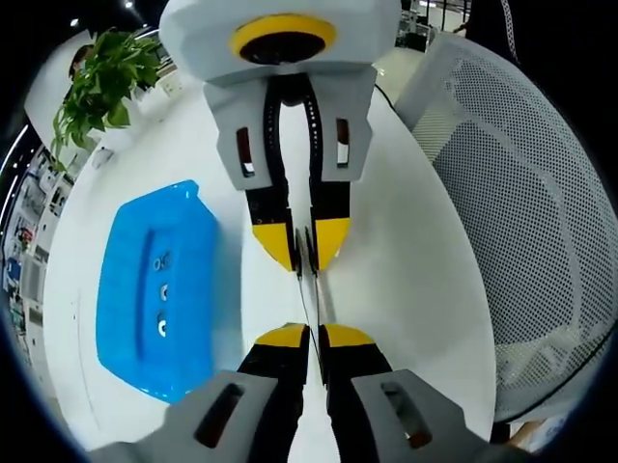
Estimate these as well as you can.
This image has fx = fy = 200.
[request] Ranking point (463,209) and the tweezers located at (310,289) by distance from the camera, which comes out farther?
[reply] point (463,209)
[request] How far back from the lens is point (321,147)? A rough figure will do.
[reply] 10 cm
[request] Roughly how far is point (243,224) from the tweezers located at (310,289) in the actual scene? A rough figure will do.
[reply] 9 cm
